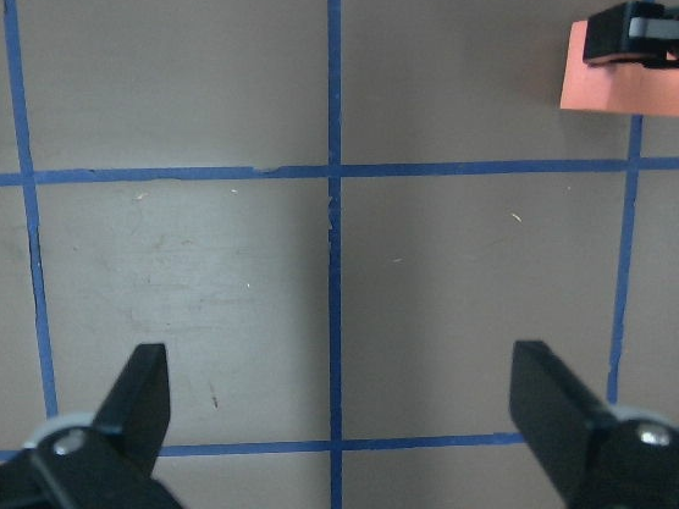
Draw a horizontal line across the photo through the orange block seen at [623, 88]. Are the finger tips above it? no
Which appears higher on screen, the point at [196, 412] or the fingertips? the fingertips
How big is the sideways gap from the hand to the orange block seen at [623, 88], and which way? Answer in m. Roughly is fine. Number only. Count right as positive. 0.20
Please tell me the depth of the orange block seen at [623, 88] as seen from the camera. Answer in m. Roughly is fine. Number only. 0.37
